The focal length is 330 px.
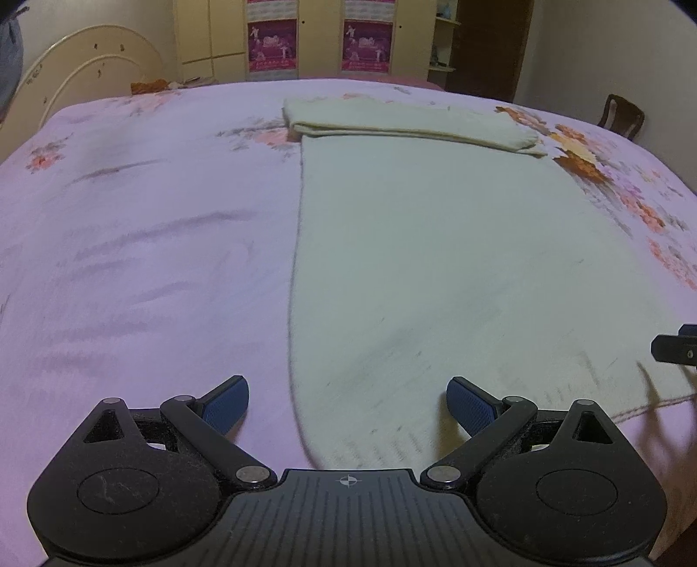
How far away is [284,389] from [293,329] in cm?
3.6

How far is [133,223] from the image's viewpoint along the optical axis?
0.23 meters

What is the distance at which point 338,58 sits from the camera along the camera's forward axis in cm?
202.2

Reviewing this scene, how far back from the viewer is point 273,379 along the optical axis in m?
0.16

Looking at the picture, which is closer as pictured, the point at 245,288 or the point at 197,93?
the point at 245,288

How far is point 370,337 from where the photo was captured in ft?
0.57

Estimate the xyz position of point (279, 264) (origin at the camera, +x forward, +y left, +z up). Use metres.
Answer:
(0.211, 0.049, 0.028)

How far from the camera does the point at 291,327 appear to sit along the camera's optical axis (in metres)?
0.18

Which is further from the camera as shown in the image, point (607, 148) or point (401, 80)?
point (401, 80)

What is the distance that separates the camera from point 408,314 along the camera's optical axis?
0.610 feet

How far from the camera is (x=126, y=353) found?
15.5 cm

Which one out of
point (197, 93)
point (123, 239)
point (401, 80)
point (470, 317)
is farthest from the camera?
point (401, 80)

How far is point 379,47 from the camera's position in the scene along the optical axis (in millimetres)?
1980

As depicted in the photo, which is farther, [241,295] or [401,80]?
[401,80]

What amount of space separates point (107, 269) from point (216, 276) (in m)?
0.10

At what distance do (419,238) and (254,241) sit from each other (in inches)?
4.76

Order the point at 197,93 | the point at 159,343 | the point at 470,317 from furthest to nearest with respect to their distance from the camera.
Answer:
the point at 197,93 > the point at 470,317 > the point at 159,343

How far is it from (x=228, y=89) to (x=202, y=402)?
0.67m

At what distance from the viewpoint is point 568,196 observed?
1.054 feet

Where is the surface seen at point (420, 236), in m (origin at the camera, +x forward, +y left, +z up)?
(0.237, -0.050, 0.053)

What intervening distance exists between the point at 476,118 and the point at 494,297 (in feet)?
1.34

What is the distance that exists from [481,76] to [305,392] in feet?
11.88

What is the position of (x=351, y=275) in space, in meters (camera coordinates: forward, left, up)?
(0.205, 0.001, 0.020)
